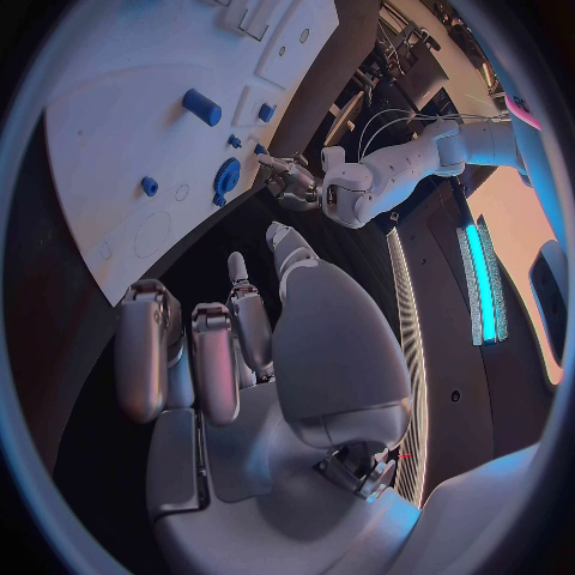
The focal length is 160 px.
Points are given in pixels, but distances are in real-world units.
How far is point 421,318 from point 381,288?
19.08 inches

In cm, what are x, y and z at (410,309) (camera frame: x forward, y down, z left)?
(138.8, 19.1, -134.1)

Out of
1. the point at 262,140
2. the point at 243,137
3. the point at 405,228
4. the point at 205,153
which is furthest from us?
the point at 405,228

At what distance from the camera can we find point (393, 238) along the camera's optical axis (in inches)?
93.64

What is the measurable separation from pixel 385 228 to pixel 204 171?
313.9 cm

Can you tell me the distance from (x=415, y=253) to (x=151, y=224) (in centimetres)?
255.1

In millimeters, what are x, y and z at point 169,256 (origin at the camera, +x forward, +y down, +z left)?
(254, -45, 211)

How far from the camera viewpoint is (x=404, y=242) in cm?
209.2

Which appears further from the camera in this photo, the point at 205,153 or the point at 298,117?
the point at 298,117

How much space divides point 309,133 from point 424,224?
7.996 ft

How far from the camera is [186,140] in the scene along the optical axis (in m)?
0.13

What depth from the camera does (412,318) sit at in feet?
4.30

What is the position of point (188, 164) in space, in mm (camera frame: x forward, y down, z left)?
(159, -122, 118)

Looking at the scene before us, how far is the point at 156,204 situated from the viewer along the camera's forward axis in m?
0.15

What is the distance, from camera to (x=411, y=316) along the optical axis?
1.33m

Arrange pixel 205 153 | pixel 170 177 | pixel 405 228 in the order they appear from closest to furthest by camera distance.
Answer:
pixel 170 177
pixel 205 153
pixel 405 228

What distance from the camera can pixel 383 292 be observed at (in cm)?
150.6

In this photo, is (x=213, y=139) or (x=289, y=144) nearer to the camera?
(x=213, y=139)

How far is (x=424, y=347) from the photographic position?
1039mm

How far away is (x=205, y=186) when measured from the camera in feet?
0.74

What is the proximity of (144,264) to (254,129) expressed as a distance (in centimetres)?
25.4

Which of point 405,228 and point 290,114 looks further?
point 405,228

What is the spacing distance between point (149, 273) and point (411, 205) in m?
3.51
